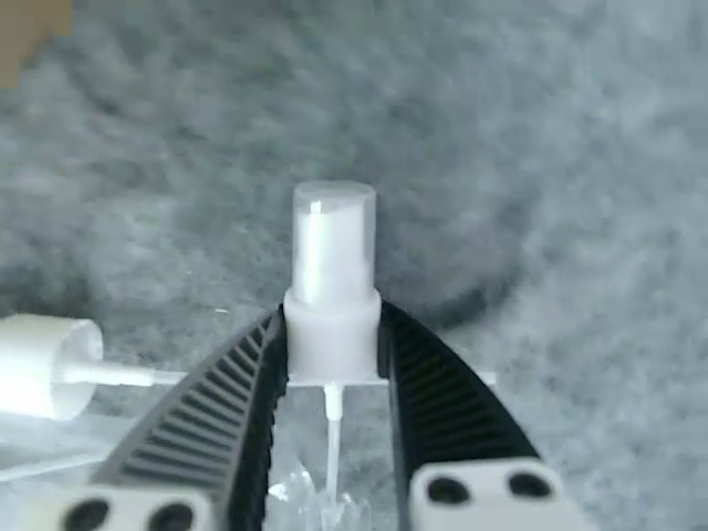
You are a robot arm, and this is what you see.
Query: From the viewpoint of this shot, is point (23, 178) under 6 cm away?
a. Yes b. No
Result: b
Query: What distance separates point (383, 18) from the camera?
a. 10.0 cm b. 16.9 cm
Result: a
Query: Does point (35, 437) or point (60, 333) sit farther from the camera?
a. point (35, 437) b. point (60, 333)
Result: a
Query: What distance is point (585, 298) from the camera at?
a. 6.4 cm b. 3.3 cm c. 12.6 cm d. 1.7 cm
Result: c
Query: Distance of point (311, 426) from the lens?
a. 1.5 cm b. 3.1 cm c. 6.7 cm d. 14.3 cm
Result: d
Query: Estimate how far point (311, 426) lies from point (216, 364) in the physical scene.
a. 2.8 cm b. 1.6 cm c. 4.8 cm
Result: c
Query: please estimate depth for point (216, 364)
a. 37.4 cm b. 19.9 cm c. 10.5 cm d. 70.5 cm
Result: c
Query: Based on this photo, what's the distance between point (383, 18) and point (23, 178)?
a. 8.8 cm b. 59.3 cm c. 16.6 cm d. 31.3 cm
Result: a
